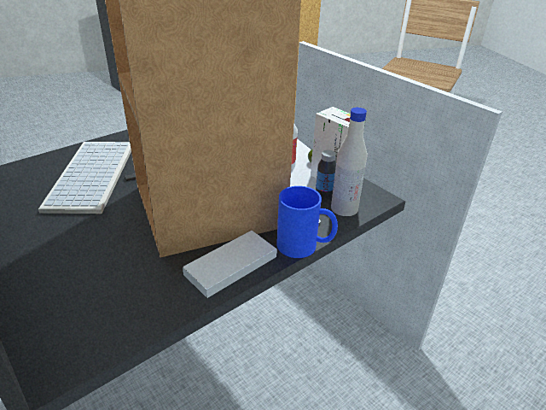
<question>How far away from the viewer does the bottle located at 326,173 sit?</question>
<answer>approximately 99.9 cm</answer>
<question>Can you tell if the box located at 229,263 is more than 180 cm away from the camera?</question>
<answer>nope</answer>
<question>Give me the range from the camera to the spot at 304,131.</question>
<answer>approximately 171.5 cm</answer>
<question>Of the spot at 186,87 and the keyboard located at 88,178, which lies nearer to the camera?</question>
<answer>the spot at 186,87</answer>
